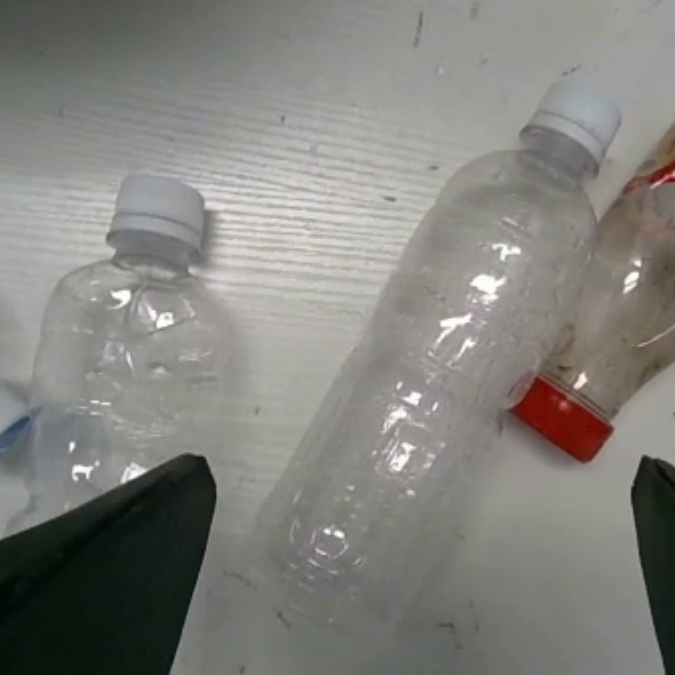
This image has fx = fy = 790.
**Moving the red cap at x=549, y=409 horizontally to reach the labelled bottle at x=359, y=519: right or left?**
Left

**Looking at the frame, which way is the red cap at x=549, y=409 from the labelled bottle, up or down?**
Up

